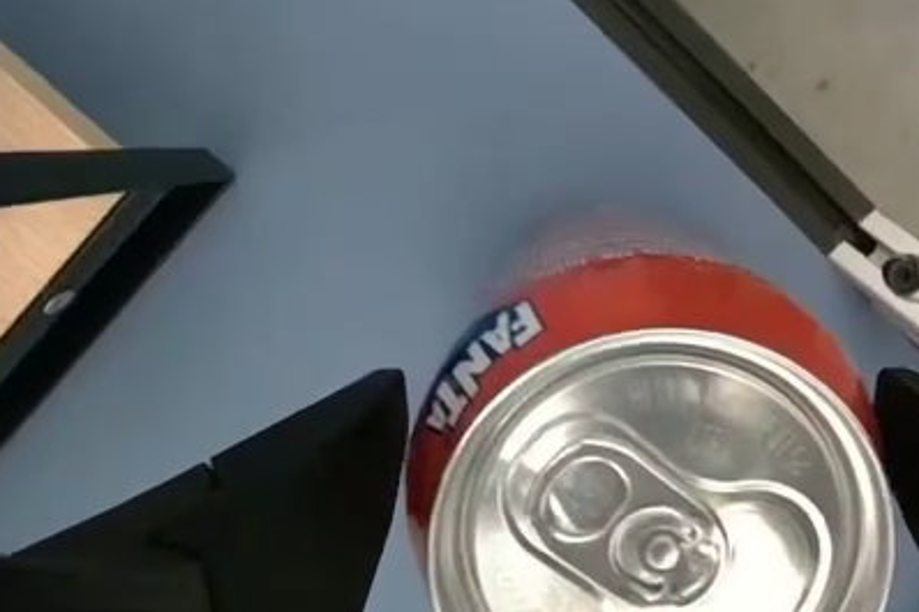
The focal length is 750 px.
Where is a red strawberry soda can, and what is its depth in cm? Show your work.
Pixel: (649, 506)
Edges: (411, 448), (873, 444)
Apparent span = √((873 - 411)² + (448 - 444)²) = 462 px
Real span ≈ 5.5 cm
Distance = focal length · real span / apparent span = 750 · 5.5 / 462 = 8.9 cm
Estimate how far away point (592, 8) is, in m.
0.19
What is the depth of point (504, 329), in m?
0.09
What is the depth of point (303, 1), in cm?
19.2
